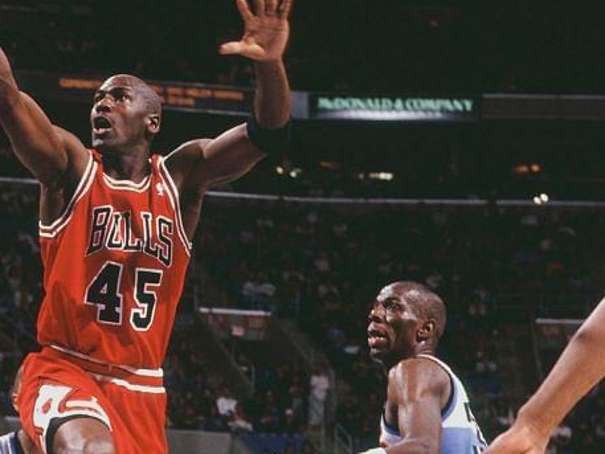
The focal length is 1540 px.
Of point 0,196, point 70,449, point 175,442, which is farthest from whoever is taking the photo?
point 0,196

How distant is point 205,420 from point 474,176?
493 inches

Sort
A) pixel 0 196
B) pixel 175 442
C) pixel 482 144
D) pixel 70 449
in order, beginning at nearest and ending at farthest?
pixel 70 449 → pixel 175 442 → pixel 0 196 → pixel 482 144

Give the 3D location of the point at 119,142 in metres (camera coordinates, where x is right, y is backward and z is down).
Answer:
(-0.79, -6.67, -0.37)

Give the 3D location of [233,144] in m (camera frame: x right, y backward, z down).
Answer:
(-0.30, -6.77, -0.36)

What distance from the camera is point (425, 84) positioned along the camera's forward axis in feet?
119

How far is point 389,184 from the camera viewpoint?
121ft

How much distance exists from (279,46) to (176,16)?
29.9m

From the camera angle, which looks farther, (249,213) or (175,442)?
(249,213)

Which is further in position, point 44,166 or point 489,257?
point 489,257

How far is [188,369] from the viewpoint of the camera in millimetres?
29681

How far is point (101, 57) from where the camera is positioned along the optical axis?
34267mm

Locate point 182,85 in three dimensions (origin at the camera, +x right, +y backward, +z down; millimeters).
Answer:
(-2662, -34172, -3135)

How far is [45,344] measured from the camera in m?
6.57

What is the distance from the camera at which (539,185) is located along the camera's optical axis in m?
37.0

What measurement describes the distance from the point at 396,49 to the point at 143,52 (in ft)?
20.0

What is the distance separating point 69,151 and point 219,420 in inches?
873

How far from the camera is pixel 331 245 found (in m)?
34.8

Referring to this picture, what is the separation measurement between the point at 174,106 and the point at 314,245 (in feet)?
14.4

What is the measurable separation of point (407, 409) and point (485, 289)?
2757cm

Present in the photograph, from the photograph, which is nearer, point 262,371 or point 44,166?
point 44,166

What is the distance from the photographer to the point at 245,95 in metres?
34.2

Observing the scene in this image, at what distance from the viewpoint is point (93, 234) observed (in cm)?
650
